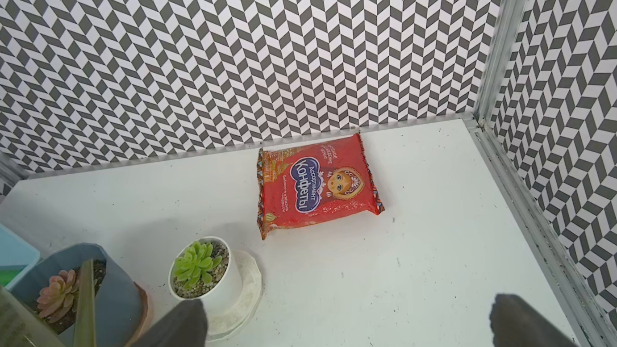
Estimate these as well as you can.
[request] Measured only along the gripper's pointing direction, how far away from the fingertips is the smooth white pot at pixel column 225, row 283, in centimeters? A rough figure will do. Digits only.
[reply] 24
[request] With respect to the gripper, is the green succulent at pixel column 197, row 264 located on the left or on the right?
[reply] left
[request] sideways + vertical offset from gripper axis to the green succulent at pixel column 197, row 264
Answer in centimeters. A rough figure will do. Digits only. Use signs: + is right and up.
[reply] -19, -27
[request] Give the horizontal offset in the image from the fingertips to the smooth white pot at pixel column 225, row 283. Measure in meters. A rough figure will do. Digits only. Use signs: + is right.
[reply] -0.15
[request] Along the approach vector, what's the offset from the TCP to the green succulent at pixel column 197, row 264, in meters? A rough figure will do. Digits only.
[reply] 0.25
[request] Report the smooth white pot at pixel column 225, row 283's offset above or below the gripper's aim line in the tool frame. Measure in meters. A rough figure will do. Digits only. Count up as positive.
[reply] -0.29
